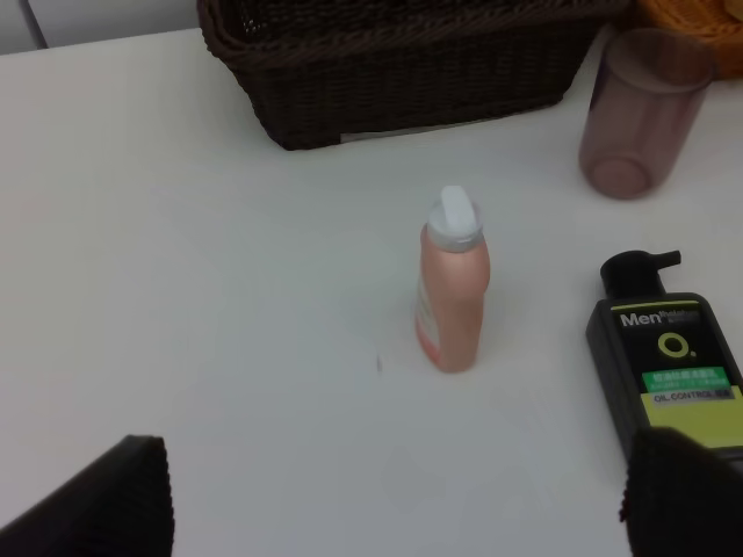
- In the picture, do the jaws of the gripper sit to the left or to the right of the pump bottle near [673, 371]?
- Left.
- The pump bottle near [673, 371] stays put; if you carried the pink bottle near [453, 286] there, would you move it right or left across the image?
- Right.
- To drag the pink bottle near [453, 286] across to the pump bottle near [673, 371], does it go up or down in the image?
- Down.
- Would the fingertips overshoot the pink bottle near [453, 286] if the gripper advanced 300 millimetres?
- Yes.
